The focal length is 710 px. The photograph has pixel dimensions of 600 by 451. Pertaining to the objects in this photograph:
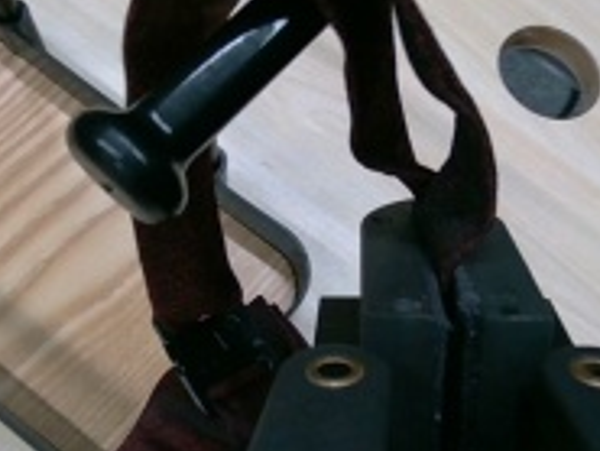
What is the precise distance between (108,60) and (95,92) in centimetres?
2.8

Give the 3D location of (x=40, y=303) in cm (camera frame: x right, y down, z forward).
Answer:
(-8.6, 2.6, 24.6)

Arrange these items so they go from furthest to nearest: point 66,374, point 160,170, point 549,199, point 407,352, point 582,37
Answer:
point 582,37
point 549,199
point 66,374
point 407,352
point 160,170

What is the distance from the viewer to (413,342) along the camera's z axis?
7.9 centimetres

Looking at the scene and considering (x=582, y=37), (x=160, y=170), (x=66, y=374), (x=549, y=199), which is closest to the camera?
(x=160, y=170)

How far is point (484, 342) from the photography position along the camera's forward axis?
77mm

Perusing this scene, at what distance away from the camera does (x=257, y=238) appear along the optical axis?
0.258 metres

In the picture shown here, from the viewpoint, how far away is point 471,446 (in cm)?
8.1

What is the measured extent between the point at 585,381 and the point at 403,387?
0.021 meters

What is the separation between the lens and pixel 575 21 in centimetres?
32.4

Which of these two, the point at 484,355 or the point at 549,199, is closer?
the point at 484,355

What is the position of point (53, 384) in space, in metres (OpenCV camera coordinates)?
(-0.079, 0.052, 0.237)

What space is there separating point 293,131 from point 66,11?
106 mm

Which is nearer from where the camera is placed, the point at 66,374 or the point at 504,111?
the point at 66,374

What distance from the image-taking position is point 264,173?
279 millimetres

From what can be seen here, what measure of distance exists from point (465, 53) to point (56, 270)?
7.57 inches

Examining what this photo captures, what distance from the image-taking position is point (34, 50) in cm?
26.6

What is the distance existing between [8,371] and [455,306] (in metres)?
0.194

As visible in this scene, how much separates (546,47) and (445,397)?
284mm

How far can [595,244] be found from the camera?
28.3 centimetres

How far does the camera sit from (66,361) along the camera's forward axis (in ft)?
0.788

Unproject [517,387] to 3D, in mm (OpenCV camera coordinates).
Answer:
(25, 18, 78)
